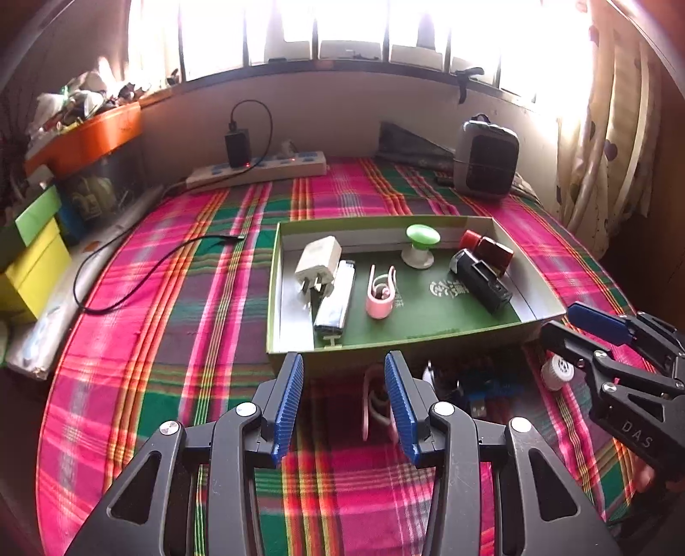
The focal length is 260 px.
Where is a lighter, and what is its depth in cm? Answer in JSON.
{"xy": [336, 300], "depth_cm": 20.8}
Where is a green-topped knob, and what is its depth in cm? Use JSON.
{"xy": [422, 246], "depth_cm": 23.8}
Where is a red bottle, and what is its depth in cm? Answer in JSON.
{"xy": [488, 250], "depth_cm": 23.6}
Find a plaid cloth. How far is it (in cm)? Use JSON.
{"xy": [180, 325], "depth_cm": 20.0}
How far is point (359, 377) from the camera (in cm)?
17.4
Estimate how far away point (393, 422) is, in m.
0.14
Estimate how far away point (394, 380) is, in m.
0.10
